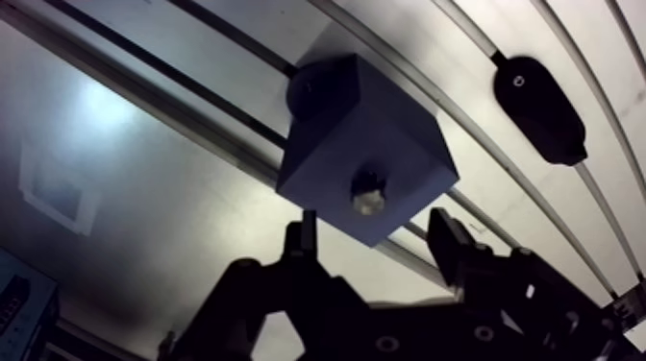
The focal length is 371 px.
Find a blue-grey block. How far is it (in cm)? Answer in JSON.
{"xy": [358, 134], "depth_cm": 18.1}
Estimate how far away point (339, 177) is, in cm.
19.7
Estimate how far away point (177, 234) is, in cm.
32.7
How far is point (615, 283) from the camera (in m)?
0.362
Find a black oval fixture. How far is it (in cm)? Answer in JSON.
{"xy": [538, 108], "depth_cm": 21.8}
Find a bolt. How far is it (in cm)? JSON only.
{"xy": [368, 195], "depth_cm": 18.8}
